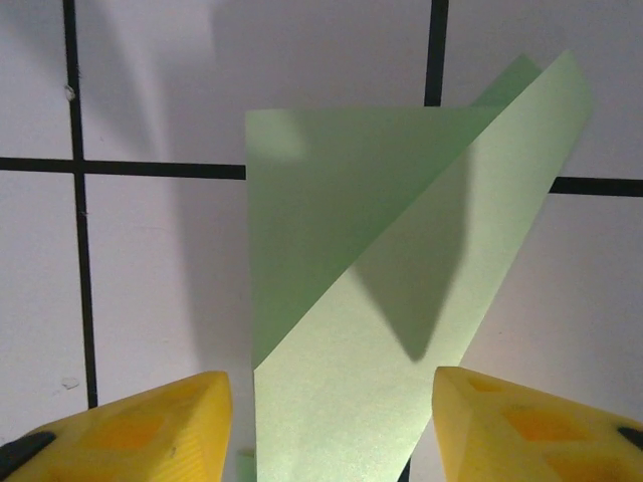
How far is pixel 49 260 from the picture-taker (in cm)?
12.3

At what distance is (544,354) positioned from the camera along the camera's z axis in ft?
0.329

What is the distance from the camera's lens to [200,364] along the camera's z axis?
0.119 m

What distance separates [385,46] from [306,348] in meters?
0.075

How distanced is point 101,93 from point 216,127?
0.036 m

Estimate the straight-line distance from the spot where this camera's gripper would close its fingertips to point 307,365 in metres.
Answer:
0.008

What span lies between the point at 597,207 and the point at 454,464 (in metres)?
0.067

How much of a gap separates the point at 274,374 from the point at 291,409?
0.035ft

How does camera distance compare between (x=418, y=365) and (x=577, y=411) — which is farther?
(x=418, y=365)

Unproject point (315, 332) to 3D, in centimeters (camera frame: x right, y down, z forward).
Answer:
(-0.1, 2.1, 9.4)

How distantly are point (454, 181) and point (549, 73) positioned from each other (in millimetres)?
33

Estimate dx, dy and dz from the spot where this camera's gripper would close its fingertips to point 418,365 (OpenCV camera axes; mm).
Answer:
(22, -5, 4)

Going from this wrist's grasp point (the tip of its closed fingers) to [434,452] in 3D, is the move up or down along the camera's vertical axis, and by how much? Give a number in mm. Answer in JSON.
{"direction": "down", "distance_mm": 23}

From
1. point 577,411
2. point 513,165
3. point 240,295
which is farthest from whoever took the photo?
point 240,295

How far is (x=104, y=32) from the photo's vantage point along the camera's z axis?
10.8cm

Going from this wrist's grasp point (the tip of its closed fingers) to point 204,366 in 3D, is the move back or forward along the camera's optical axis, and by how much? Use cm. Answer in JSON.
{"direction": "forward", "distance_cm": 2.6}

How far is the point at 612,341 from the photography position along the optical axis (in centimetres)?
9.7

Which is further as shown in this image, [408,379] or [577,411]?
[408,379]

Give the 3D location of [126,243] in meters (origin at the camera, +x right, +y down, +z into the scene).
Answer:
(-0.058, -0.001, 0.117)

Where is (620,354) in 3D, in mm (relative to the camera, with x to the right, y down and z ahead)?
(74, 27, 97)

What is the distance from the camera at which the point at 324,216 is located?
3.84 inches

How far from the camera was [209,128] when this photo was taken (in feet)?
0.352

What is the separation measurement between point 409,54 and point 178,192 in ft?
0.233

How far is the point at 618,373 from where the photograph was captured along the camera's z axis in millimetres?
98

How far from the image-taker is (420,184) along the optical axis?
0.092 meters

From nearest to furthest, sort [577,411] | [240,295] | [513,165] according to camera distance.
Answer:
[577,411] < [513,165] < [240,295]

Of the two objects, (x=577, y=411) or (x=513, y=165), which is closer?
(x=577, y=411)
